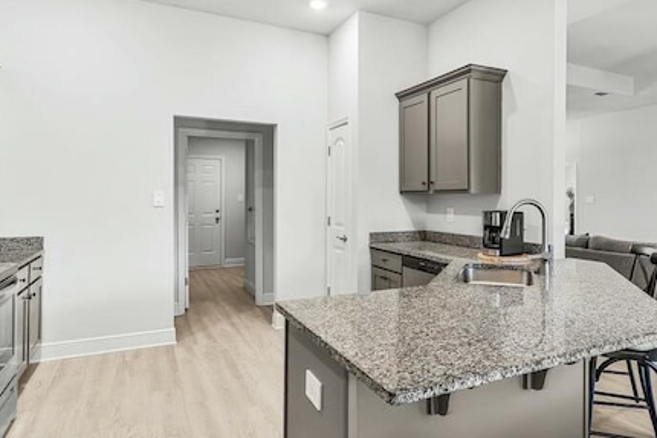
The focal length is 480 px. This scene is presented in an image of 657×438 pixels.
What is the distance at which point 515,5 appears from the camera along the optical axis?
3.41 metres

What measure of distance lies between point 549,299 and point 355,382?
926 millimetres

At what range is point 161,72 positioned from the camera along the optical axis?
4.36m

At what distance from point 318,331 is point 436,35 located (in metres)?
3.79

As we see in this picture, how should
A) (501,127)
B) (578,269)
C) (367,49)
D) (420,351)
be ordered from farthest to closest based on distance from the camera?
(367,49), (501,127), (578,269), (420,351)

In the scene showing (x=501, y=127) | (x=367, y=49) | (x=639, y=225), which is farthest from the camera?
(x=639, y=225)

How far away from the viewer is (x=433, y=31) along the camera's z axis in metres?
4.45

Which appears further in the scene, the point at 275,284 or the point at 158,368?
the point at 275,284

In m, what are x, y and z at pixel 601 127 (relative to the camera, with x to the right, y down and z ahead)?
(4.91, -1.65, 8.10)

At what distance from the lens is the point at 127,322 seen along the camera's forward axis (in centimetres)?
431

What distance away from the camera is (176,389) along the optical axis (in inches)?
131

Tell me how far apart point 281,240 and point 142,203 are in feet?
4.25

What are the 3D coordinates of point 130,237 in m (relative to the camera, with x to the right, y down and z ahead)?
(-1.66, 0.15, 4.32)

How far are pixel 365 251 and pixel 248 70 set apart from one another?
6.74 feet

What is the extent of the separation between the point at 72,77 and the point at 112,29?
0.52 meters

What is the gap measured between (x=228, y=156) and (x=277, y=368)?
562 centimetres

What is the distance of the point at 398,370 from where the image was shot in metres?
1.07

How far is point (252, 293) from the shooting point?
618 centimetres

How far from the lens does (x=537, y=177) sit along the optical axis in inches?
128

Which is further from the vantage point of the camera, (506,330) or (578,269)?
(578,269)

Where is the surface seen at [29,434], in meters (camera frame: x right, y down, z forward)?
(-1.55, 1.13, 2.76)

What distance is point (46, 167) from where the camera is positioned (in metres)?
4.05
